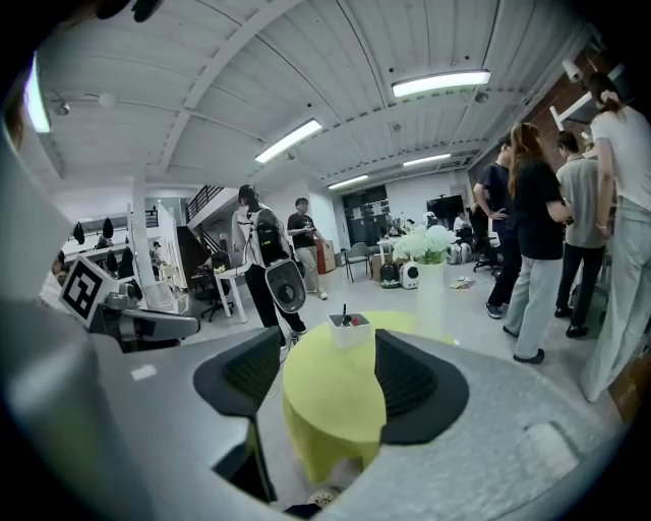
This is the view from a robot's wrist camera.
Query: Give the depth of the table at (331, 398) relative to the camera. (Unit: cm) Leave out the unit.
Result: 26
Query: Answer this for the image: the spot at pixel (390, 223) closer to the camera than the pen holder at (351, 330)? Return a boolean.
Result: False
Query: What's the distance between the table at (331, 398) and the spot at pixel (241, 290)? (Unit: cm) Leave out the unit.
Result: 405
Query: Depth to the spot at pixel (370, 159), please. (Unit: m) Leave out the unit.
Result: 3.51
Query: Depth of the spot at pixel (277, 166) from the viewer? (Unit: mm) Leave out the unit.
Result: 3064
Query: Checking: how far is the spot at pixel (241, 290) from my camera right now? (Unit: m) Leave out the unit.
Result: 3.61
